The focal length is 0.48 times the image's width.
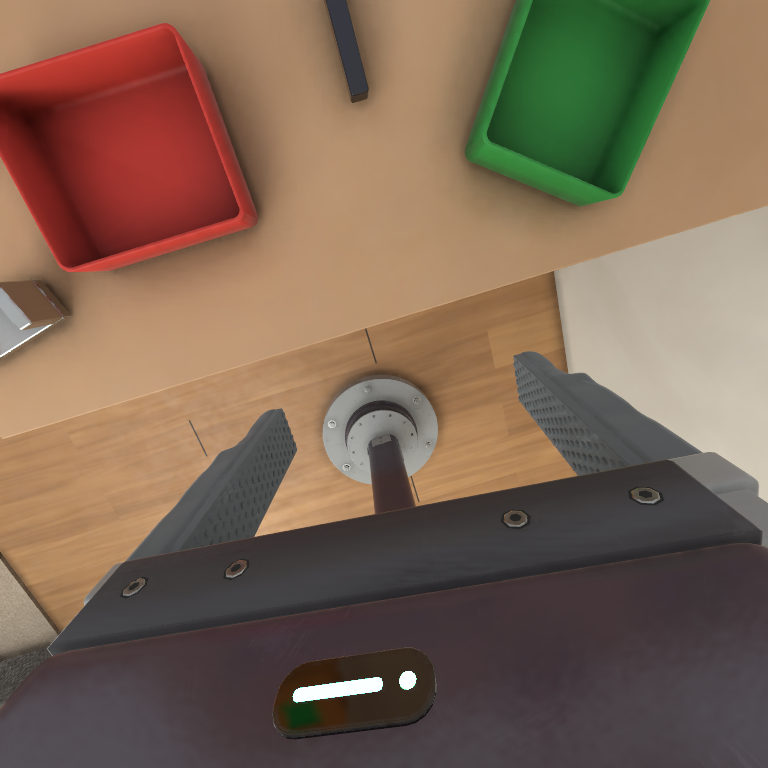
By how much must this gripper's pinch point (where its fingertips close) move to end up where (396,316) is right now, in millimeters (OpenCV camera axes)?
(4, -73, 174)

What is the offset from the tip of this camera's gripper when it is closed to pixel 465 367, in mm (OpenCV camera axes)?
(247, -62, 1019)

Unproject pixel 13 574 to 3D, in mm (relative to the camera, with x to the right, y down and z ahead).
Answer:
(-1223, 629, 1274)

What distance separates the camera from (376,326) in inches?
45.00

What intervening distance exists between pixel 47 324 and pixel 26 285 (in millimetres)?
32

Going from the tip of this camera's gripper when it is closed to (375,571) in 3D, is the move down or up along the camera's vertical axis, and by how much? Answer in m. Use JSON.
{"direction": "down", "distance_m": 0.020}

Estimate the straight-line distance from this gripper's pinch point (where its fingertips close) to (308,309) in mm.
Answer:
198

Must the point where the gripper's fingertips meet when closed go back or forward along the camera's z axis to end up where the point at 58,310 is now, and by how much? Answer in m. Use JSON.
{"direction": "forward", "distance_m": 0.139}

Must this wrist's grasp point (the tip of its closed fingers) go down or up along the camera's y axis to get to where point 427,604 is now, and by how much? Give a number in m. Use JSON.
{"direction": "down", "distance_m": 0.020}

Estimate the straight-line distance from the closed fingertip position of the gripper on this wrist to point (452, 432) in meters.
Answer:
1.11

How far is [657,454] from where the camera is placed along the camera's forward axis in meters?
0.09

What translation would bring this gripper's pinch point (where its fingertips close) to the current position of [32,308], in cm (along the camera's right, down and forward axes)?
(-28.1, -6.9, 11.5)

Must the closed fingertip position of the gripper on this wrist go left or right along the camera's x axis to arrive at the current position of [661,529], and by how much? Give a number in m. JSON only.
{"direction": "right", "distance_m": 0.032}

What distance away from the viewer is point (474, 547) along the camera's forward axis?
6.1 cm

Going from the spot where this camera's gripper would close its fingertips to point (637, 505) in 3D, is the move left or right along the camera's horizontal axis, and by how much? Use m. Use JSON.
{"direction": "right", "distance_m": 0.032}

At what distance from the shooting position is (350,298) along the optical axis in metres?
0.35

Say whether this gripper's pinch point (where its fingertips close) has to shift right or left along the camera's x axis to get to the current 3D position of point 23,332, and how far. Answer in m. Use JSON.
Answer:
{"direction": "left", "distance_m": 0.313}

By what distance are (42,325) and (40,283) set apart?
0.04 m

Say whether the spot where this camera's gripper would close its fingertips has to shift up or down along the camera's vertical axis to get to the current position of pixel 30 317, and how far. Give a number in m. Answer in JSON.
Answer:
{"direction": "up", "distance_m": 0.061}

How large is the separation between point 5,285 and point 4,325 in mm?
56
